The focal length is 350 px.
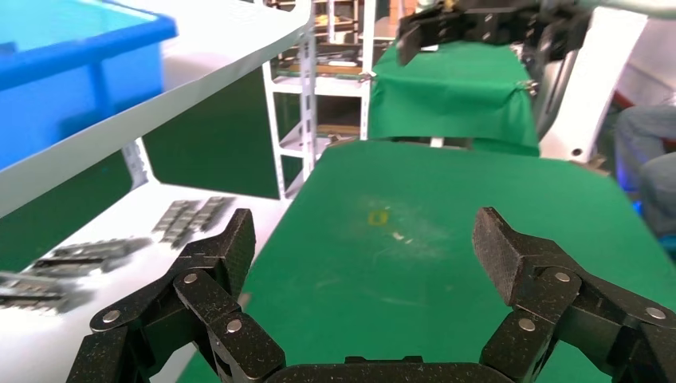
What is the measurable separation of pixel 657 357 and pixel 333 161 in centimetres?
61.7

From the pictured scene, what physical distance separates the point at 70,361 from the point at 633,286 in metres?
0.745

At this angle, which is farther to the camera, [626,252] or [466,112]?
[466,112]

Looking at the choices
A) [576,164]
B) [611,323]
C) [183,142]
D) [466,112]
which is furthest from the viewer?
[183,142]

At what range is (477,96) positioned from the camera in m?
1.126

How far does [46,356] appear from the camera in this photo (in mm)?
464

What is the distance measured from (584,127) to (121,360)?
1788 millimetres

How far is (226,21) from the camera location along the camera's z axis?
511 mm

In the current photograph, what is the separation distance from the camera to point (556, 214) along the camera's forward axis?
1.831 feet

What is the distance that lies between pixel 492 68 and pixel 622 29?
517 millimetres

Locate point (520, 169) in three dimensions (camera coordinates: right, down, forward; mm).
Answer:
(350, -50, 664)

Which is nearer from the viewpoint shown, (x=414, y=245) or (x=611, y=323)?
(x=611, y=323)

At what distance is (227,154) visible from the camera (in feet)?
6.849

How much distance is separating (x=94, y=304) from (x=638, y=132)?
193.4 centimetres

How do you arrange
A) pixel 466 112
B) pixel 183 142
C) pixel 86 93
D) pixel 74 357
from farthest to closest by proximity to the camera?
pixel 183 142 → pixel 466 112 → pixel 74 357 → pixel 86 93

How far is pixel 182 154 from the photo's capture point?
209.0 cm

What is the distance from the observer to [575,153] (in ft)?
5.009

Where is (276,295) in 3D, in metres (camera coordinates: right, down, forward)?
(-0.077, 0.123, 0.427)

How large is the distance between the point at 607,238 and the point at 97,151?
641mm

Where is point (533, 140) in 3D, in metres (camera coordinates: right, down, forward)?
(0.628, -0.177, 1.111)

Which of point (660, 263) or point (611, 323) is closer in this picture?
point (611, 323)

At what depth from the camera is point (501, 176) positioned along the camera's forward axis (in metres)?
0.643

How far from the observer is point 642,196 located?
1328 millimetres
